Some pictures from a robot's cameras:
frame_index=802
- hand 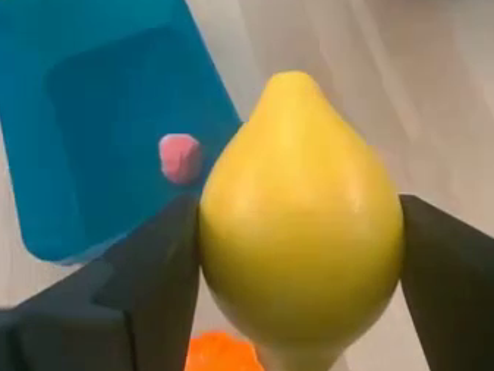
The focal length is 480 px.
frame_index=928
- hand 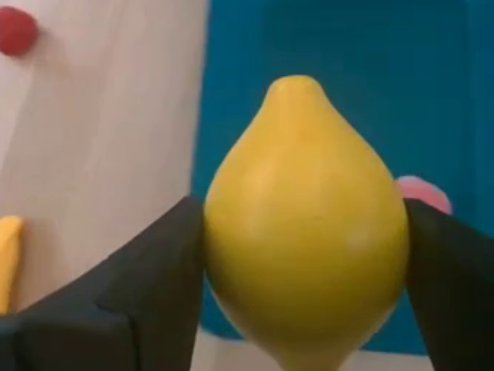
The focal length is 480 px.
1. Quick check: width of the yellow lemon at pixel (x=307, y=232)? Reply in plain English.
The real-world width of the yellow lemon at pixel (x=307, y=232) is close to 45 mm.
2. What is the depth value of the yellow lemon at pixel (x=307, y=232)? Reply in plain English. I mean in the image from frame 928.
The image puts the yellow lemon at pixel (x=307, y=232) at a depth of 87 mm.
